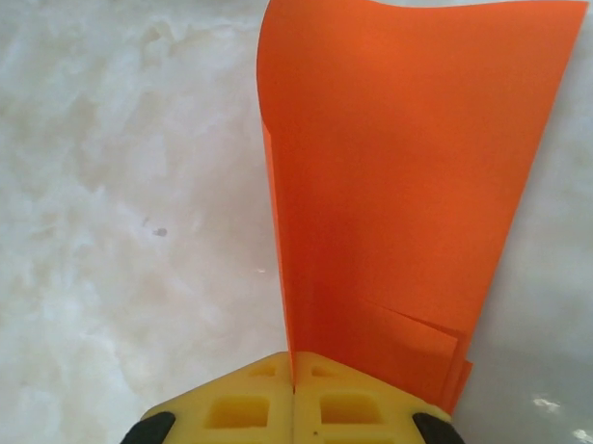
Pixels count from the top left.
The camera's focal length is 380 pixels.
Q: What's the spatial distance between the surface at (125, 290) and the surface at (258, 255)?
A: Approximately 5.7 cm
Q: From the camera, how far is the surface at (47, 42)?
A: Approximately 22.9 cm
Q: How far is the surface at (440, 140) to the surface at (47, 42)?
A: Approximately 24.1 cm
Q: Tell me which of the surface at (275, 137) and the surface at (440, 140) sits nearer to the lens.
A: The surface at (440, 140)
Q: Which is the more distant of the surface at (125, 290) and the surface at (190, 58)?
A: The surface at (190, 58)
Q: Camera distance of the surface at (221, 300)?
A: Approximately 12.8 cm
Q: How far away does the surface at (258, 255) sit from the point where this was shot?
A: Approximately 12.8 cm
